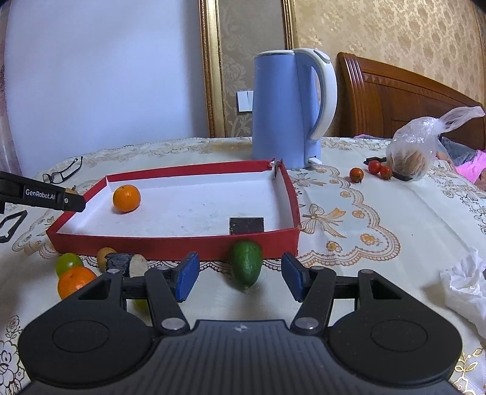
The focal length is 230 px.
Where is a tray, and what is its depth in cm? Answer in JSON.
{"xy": [188, 206], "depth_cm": 32.1}
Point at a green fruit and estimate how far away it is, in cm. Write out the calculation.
Pixel: (245, 254)
Edge pixels: (245, 240), (245, 288)
Size in the image = 288 - 240 = 48 px
Physical size: about 4.3 cm
Distance from the camera = focal length * physical size / size in the image = 230 * 4.3 / 48 = 20.6 cm
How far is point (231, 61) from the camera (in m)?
0.82
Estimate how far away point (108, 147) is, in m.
0.99
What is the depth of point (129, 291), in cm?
8.1
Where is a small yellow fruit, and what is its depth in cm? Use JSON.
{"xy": [102, 254], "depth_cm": 20.0}
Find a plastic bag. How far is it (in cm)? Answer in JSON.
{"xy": [412, 148], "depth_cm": 31.5}
